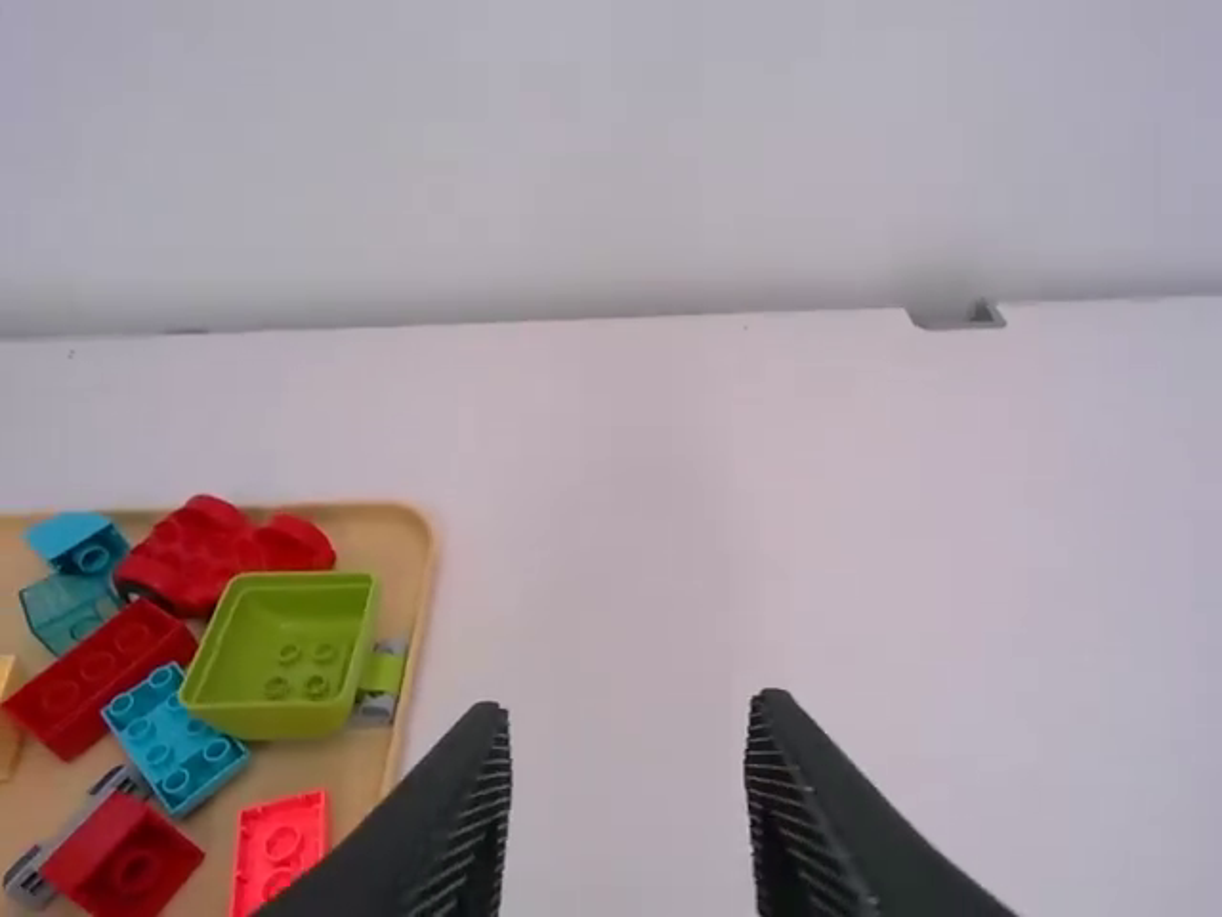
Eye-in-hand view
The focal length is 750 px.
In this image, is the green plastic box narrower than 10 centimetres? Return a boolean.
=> true
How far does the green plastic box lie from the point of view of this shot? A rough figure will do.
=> about 31 centimetres
